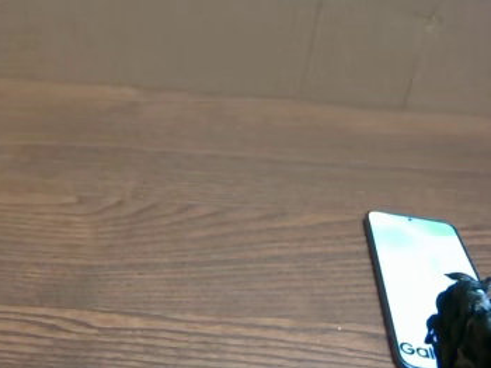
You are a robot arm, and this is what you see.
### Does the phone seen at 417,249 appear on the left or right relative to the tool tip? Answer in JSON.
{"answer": "right"}

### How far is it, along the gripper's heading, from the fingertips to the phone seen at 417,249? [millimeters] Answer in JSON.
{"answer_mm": 223}

